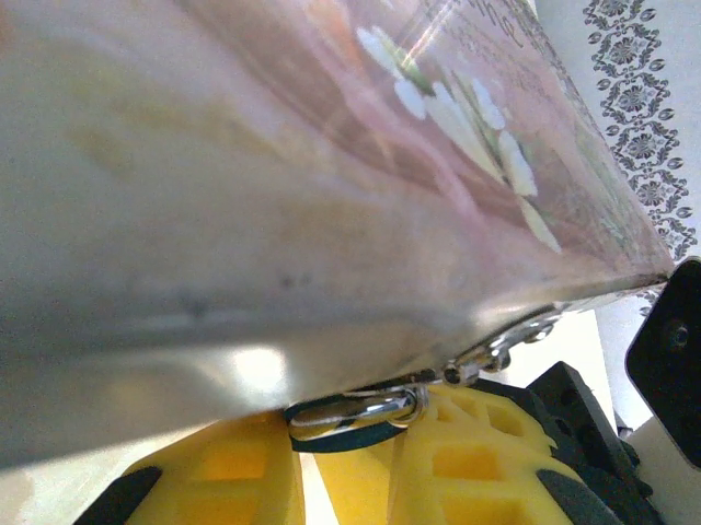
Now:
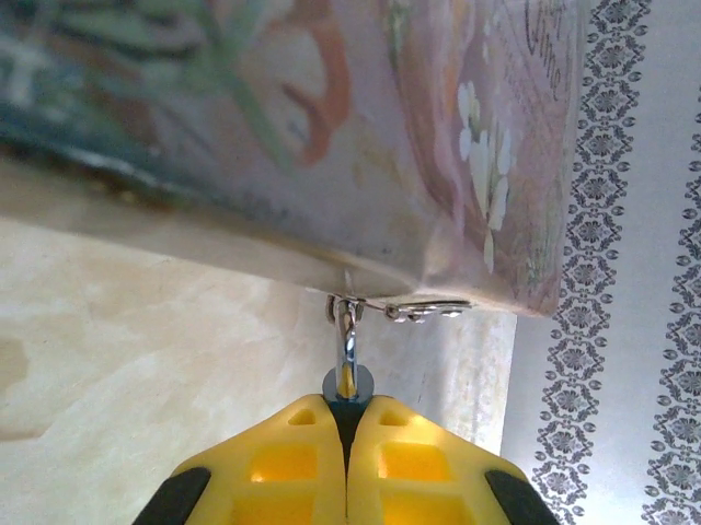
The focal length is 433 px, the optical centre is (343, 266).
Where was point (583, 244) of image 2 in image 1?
[637, 163]
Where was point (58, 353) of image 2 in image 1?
[57, 465]
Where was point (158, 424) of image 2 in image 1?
hidden
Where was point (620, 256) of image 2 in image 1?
[685, 162]
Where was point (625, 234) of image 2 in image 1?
[684, 136]
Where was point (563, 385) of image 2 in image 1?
hidden
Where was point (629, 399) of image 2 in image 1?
out of view
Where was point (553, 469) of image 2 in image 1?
hidden
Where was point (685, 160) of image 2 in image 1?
out of view
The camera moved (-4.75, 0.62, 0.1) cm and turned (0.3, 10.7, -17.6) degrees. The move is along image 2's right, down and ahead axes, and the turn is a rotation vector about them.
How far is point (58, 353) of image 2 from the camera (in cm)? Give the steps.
In image 1: (57, 465)
Lens distortion: small
With the camera's turn undone = (57, 465) rotated by (-0.3, -10.7, 17.6) degrees = (-137, 376)
Parallax in x = -137 - 58 = -195 px
Pixels from centre = -137 - 343 = -480 px
Depth = (focal length * move right - pixels from centre * move ahead) / parallax = (433 * (-4.75) - (-480) * 0.1) / (-195) = (-2056.75 - (-48)) / (-195) = -2008.75 / (-195) = 10.3 cm
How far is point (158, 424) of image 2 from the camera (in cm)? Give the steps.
In image 1: hidden, so can't triangulate
Estimated depth ~ 12.7 cm
